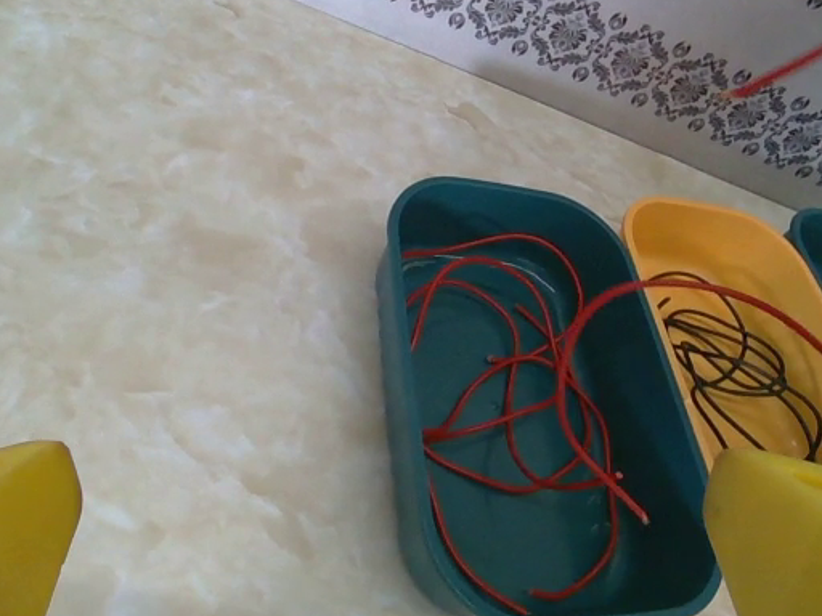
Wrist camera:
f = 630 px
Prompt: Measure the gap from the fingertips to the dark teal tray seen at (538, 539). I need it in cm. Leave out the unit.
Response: 29.1

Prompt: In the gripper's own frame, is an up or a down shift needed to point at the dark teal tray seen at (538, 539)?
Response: down

